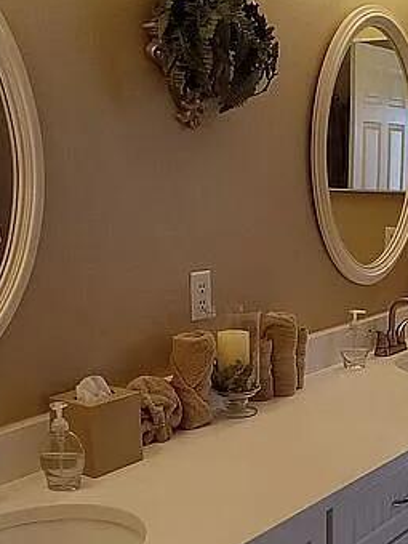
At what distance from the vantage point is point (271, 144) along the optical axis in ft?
7.77

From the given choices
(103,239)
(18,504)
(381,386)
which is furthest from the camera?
(381,386)

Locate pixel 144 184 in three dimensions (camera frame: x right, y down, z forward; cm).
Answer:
(-12, -18, 202)

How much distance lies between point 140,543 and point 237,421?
630 millimetres

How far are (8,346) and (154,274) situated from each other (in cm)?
41

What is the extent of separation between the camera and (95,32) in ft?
6.22

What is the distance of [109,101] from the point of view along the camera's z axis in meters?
1.93

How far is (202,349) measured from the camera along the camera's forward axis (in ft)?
6.62

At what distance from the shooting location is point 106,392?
1816 millimetres

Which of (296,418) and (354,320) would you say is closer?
(296,418)

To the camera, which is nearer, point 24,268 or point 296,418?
point 24,268

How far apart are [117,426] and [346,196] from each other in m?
1.18

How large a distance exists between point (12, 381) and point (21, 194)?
0.35 meters

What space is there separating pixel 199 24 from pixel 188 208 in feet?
1.29

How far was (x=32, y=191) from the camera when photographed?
1762 millimetres

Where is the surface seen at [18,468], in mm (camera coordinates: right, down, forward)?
(-352, 372, 1741)

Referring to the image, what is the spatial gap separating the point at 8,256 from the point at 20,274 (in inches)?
1.5

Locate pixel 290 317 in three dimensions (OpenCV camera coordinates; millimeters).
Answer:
(214, 113, 2280)

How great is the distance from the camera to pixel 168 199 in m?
2.08

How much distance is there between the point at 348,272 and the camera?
105 inches

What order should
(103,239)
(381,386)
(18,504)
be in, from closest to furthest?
1. (18,504)
2. (103,239)
3. (381,386)

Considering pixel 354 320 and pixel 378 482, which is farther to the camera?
pixel 354 320

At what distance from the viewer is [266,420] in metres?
2.09
